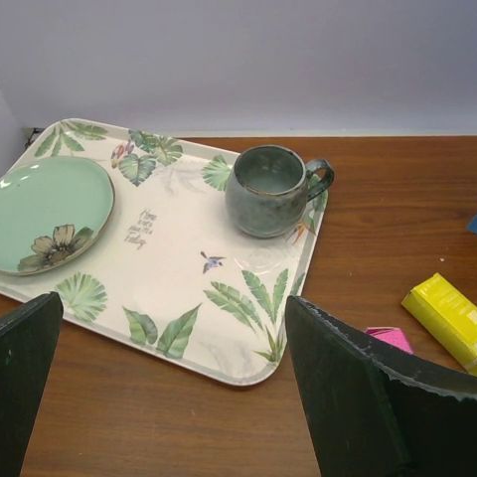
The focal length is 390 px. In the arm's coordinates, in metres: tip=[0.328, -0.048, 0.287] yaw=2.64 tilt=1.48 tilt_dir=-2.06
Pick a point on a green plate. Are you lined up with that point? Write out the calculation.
Green plate: at (46, 211)
Spot straight below the gripper: (206, 437)
Gap right in the picture: about -0.210 m
Gap up in the picture: about 0.277 m
Picture right, in the arm's axes = (cos(yaw), sin(yaw)) = (cos(2.64), sin(2.64)) = (-0.877, 0.481)
Picture up, in the arm's axes = (-sin(yaw), cos(yaw)) = (-0.481, -0.877)
Move = gap right * picture right + gap up * picture up = -0.210 * (-0.877, 0.481) + 0.277 * (-0.481, -0.877) = (0.051, -0.344) m
New position = tip + move = (0.328, -0.048) + (0.051, -0.344) = (0.379, -0.392) m
Distance to move = sqrt(0.051^2 + (-0.344)^2) = 0.348 m
Lined up (within 0.02 m)? 0.348 >= 0.02, so no
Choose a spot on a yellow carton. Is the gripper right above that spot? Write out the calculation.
Yellow carton: at (475, 340)
Spot straight below the gripper: (206, 437)
Gap right in the picture: about 0.262 m
Gap up in the picture: about 0.074 m
Picture right, in the arm's axes = (cos(yaw), sin(yaw)) = (cos(2.64), sin(2.64)) = (-0.877, 0.481)
Picture up, in the arm's axes = (-sin(yaw), cos(yaw)) = (-0.481, -0.877)
Move = gap right * picture right + gap up * picture up = 0.262 * (-0.877, 0.481) + 0.074 * (-0.481, -0.877) = (-0.265, 0.061) m
New position = tip + move = (0.328, -0.048) + (-0.265, 0.061) = (0.063, 0.013) m
Distance to move = sqrt((-0.265)^2 + 0.061^2) = 0.272 m
Lined up (within 0.02 m)? 0.272 >= 0.02, so no
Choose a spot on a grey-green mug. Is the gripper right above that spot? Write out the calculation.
Grey-green mug: at (269, 209)
Spot straight below the gripper: (206, 437)
Gap right in the picture: about 0.077 m
Gap up in the picture: about 0.211 m
Picture right, in the arm's axes = (cos(yaw), sin(yaw)) = (cos(2.64), sin(2.64)) = (-0.877, 0.481)
Picture up, in the arm's axes = (-sin(yaw), cos(yaw)) = (-0.481, -0.877)
Move = gap right * picture right + gap up * picture up = 0.077 * (-0.877, 0.481) + 0.211 * (-0.481, -0.877) = (-0.169, -0.148) m
New position = tip + move = (0.328, -0.048) + (-0.169, -0.148) = (0.159, -0.196) m
Distance to move = sqrt((-0.169)^2 + (-0.148)^2) = 0.225 m
Lined up (within 0.02 m)? 0.225 >= 0.02, so no
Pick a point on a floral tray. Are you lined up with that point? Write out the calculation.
Floral tray: at (190, 290)
Spot straight below the gripper: (206, 437)
Gap right in the picture: about -0.015 m
Gap up in the picture: about 0.155 m
Picture right, in the arm's axes = (cos(yaw), sin(yaw)) = (cos(2.64), sin(2.64)) = (-0.877, 0.481)
Picture up, in the arm's axes = (-sin(yaw), cos(yaw)) = (-0.481, -0.877)
Move = gap right * picture right + gap up * picture up = -0.015 * (-0.877, 0.481) + 0.155 * (-0.481, -0.877) = (-0.061, -0.143) m
New position = tip + move = (0.328, -0.048) + (-0.061, -0.143) = (0.267, -0.191) m
Distance to move = sqrt((-0.061)^2 + (-0.143)^2) = 0.155 m
Lined up (within 0.02 m)? 0.155 >= 0.02, so no
